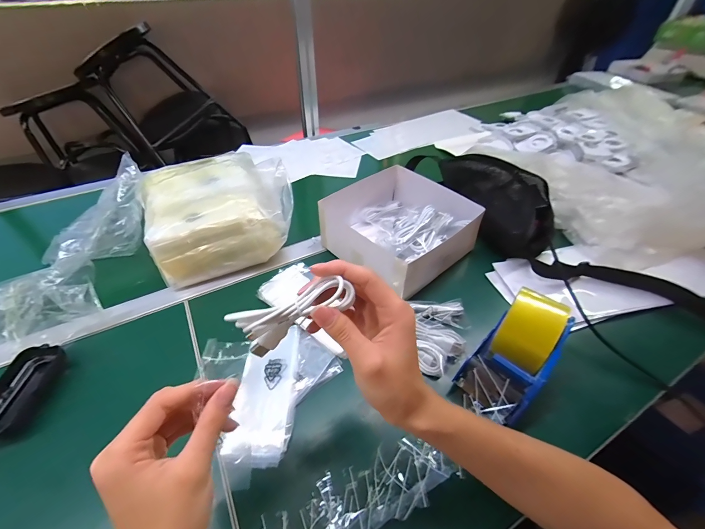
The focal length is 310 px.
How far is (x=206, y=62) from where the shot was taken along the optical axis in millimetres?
1407

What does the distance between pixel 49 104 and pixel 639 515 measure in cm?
174.3

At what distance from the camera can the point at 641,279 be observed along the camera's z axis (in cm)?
49.1

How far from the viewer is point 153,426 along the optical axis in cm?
21.3

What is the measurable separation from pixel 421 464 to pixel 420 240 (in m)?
0.322

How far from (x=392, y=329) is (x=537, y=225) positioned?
17.11 inches

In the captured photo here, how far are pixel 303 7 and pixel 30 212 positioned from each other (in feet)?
5.424

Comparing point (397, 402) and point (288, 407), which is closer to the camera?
point (397, 402)

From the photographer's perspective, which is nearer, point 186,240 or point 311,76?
point 186,240

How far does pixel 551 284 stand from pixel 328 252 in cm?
37.5

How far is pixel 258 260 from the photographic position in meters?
0.528

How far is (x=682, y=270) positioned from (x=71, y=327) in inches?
38.04

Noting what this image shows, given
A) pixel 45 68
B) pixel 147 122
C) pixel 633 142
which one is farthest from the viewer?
pixel 45 68

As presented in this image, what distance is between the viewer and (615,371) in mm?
417

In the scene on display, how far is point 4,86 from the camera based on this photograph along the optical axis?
1.528 m

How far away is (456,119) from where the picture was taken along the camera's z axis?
1.009m

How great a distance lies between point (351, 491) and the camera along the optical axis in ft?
1.049

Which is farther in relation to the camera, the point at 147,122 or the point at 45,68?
the point at 45,68

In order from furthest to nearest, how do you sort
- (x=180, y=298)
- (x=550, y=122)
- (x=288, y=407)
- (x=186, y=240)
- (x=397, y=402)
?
(x=550, y=122) > (x=180, y=298) > (x=186, y=240) > (x=288, y=407) > (x=397, y=402)

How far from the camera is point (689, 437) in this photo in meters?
0.788

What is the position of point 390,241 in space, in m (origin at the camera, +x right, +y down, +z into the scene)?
(0.064, -0.038, 0.525)

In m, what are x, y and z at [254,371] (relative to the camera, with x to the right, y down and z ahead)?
(-0.128, 0.141, 0.409)

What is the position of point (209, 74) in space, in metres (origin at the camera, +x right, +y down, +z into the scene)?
(-0.663, -0.880, 1.443)
